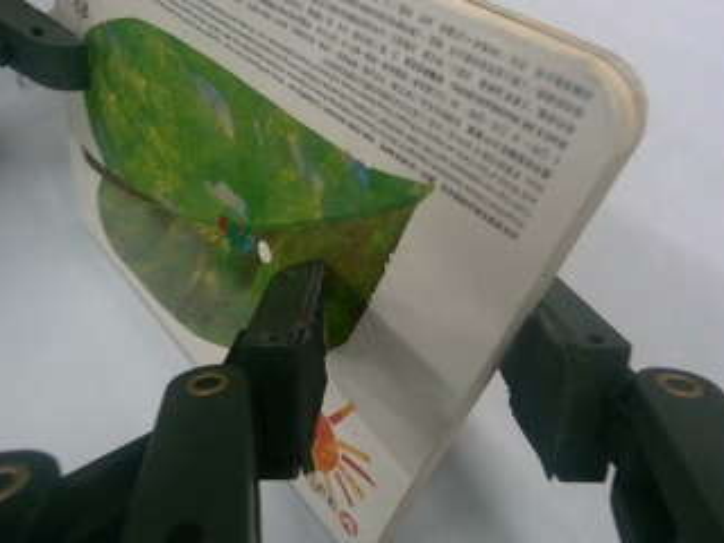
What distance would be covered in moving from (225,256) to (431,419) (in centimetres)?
7.1

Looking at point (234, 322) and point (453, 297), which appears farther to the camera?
point (234, 322)

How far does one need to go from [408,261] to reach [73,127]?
0.166m

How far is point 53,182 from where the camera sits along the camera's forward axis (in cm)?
23.9

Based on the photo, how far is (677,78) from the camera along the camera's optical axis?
0.192 meters

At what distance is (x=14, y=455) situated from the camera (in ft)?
0.191

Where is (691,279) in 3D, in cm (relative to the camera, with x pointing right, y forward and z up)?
(10.4, 15.3, -0.2)

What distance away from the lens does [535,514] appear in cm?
13.1

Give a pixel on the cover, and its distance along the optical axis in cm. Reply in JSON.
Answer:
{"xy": [263, 238], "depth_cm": 10.8}

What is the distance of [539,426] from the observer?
76mm

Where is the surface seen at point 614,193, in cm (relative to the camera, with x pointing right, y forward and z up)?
(9.0, 17.4, 2.8)

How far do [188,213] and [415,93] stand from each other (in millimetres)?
91

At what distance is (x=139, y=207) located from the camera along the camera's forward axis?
16.9 cm

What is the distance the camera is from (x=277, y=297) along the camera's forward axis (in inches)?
3.29

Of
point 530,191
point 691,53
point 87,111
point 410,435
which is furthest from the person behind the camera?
point 691,53

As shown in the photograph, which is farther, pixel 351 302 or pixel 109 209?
pixel 109 209

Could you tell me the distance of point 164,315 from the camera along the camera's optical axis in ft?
0.589
